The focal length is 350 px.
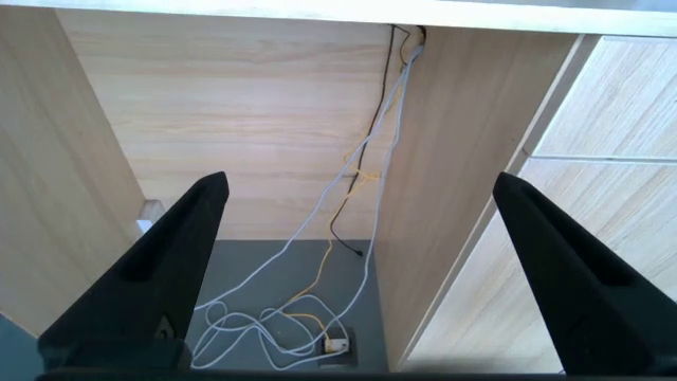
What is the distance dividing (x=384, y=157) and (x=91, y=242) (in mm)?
778

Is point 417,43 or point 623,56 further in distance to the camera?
point 417,43

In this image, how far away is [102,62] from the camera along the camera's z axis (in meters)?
0.802

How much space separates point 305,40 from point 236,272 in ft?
2.530

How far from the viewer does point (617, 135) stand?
360mm

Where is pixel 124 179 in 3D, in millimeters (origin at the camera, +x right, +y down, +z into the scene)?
(-598, -60, 980)

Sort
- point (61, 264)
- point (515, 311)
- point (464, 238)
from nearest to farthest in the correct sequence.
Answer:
point (464, 238) < point (515, 311) < point (61, 264)

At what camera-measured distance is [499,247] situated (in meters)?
0.502

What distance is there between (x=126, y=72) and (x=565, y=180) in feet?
2.968

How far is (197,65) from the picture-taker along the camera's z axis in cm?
81.8

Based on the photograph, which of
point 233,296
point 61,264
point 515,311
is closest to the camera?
point 515,311

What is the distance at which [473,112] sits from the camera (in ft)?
1.701

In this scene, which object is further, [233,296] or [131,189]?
[233,296]

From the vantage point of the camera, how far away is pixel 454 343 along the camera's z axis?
77.1cm

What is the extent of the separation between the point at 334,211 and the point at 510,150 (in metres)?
0.811

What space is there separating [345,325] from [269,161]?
0.554 m

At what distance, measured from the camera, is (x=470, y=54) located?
54.0 cm

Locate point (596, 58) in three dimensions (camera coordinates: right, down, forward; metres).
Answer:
(0.216, -0.121, 0.300)

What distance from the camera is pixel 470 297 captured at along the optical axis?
24.14 inches

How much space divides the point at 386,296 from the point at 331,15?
0.917 metres

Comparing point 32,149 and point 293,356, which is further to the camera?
point 293,356

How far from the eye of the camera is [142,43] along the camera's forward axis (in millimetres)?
778

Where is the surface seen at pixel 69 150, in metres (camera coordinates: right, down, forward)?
(-0.592, -0.111, 0.772)
